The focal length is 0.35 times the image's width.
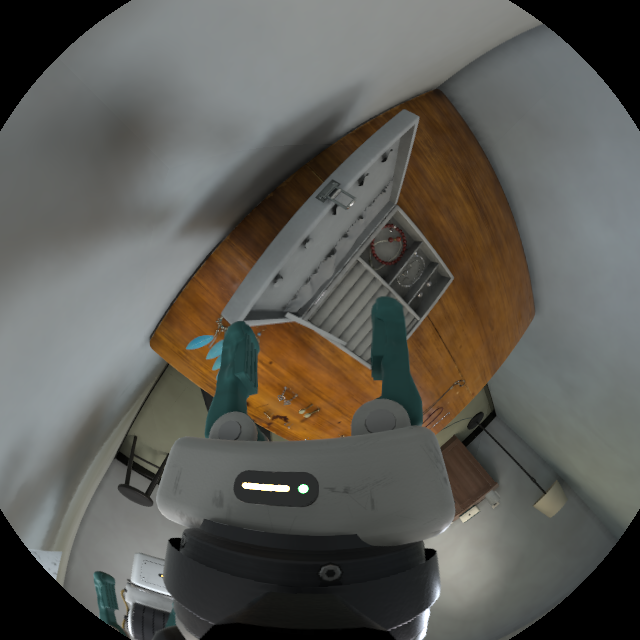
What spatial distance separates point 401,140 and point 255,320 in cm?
23.0

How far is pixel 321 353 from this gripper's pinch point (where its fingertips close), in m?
0.290

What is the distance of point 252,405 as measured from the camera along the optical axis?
416 mm

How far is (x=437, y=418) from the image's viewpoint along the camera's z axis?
574 mm

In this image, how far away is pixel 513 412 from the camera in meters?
1.385

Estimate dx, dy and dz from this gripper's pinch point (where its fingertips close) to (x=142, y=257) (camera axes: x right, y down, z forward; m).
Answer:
(-0.136, -0.052, 0.010)

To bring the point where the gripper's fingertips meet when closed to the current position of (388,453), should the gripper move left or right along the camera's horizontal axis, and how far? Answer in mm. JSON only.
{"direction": "right", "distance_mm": 19}

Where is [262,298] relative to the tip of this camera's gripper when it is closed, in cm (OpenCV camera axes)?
(-4.8, -2.3, 7.6)

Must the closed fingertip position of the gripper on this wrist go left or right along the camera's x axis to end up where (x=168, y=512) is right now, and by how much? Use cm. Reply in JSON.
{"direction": "left", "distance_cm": 3.3}

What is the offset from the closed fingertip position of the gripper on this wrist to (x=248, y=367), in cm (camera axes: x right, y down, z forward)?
(-2.8, 1.9, -2.6)

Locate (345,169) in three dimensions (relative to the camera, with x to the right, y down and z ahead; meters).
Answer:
(0.019, -0.111, 0.139)

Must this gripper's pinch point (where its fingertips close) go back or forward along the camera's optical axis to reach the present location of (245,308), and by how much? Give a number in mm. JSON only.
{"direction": "forward", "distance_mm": 32}

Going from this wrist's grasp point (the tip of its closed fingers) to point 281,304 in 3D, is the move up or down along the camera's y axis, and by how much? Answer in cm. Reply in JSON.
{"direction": "up", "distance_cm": 2.1}

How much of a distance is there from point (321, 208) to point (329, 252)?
0.123 meters

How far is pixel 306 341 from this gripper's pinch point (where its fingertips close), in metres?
0.273

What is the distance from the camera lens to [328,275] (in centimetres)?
30.7

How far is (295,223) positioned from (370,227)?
0.201 meters

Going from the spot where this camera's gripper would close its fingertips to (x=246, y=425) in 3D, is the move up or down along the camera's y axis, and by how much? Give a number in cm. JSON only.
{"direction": "down", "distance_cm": 3.3}

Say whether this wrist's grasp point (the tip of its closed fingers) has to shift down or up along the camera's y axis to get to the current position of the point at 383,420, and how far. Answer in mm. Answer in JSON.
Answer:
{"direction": "down", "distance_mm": 27}

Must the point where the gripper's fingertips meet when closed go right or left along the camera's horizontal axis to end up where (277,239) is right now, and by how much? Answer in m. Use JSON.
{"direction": "left", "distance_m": 0.025}
